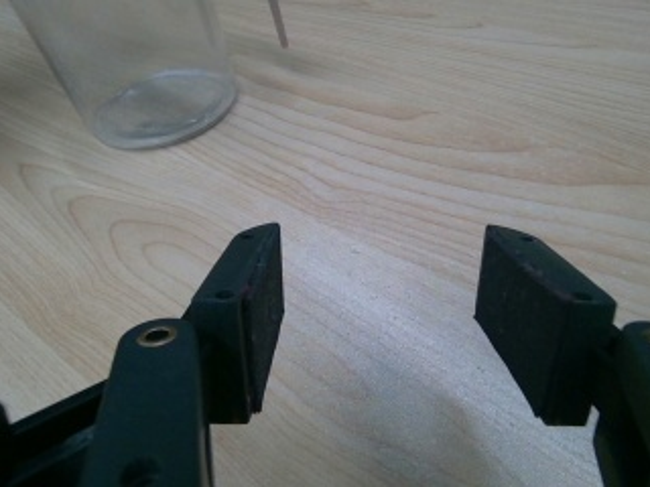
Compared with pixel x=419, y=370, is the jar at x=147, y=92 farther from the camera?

yes

